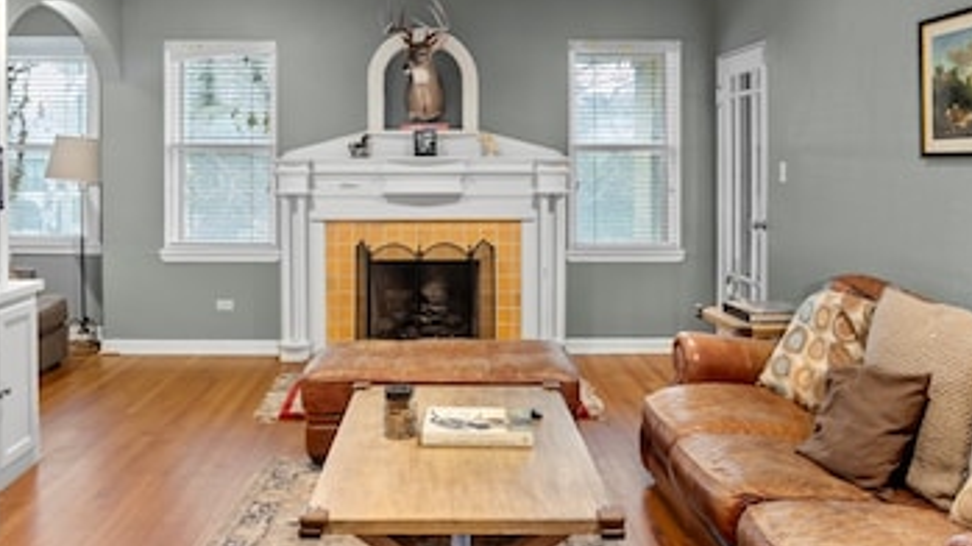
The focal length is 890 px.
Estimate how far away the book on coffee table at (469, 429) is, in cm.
277.8
